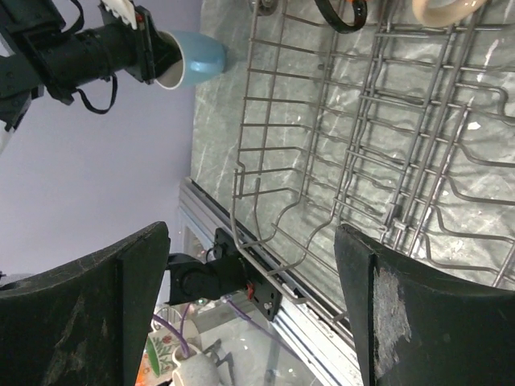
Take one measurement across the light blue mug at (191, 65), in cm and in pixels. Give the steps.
Actual span: about 7.7 cm
Opposite edges: (191, 32), (191, 85)
Apparent span = 85 - 32 = 53 px
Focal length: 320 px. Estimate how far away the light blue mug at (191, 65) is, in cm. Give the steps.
Distance from the camera = focal length * actual span / apparent span = 320 * 7.7 / 53 = 46.5 cm
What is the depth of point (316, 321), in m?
0.431
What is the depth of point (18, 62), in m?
0.346
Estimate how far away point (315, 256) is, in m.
0.417
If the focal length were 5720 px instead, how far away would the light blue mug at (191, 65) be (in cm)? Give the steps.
Distance from the camera = focal length * actual span / apparent span = 5720 * 7.7 / 53 = 831.0 cm
